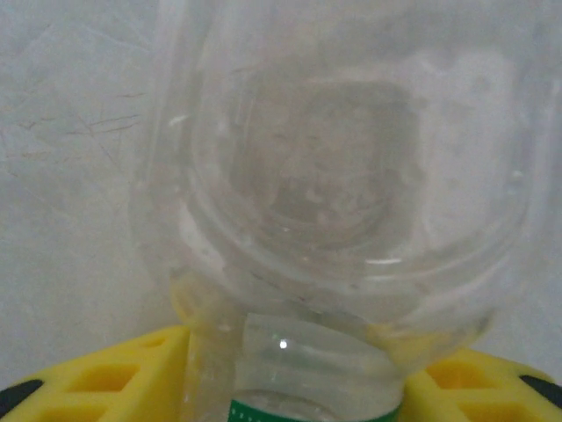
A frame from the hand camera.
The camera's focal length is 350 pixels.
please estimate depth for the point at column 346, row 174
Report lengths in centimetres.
around 9.3 cm

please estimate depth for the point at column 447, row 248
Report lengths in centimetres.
around 9.3 cm

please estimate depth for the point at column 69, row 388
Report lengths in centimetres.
around 6.0 cm

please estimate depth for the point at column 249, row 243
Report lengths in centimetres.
around 9.2 cm

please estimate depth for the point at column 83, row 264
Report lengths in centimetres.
around 9.3 cm

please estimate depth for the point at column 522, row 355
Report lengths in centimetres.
around 9.6 cm

